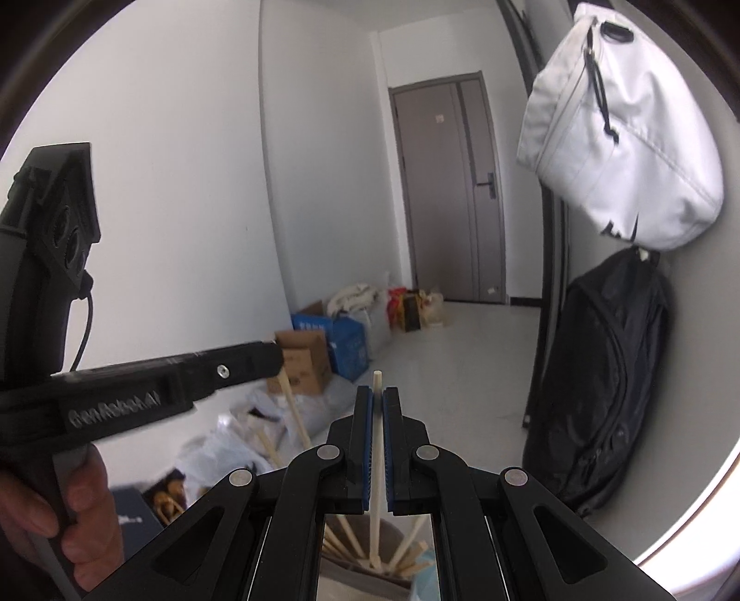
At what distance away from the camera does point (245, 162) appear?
1020mm

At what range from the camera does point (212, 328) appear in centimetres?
99.4

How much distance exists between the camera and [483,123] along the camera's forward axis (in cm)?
175.9

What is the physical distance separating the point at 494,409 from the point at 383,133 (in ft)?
7.453

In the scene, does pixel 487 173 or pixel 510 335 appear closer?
pixel 510 335

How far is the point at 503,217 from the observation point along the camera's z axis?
201.1 centimetres

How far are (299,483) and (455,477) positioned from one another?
4.1 cm

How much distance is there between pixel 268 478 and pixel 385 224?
2309 millimetres

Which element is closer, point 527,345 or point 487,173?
point 527,345

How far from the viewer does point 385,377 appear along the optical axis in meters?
1.459

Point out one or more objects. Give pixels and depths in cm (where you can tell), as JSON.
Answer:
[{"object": "pale chopstick", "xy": [376, 460]}, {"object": "white bag", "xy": [620, 134]}, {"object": "black bag", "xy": [601, 384], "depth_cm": 24.1}]

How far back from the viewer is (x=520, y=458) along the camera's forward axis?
0.830 m

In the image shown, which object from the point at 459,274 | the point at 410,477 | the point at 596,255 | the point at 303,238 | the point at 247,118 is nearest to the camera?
the point at 410,477

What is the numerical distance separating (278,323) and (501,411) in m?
1.086

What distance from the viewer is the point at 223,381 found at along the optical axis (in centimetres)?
11.8

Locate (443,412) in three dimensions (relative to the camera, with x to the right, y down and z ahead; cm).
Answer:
(27.9, 38.8, 115.2)

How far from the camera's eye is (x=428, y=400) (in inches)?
49.08

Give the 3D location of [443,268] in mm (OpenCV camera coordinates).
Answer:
(577, -464, 2443)
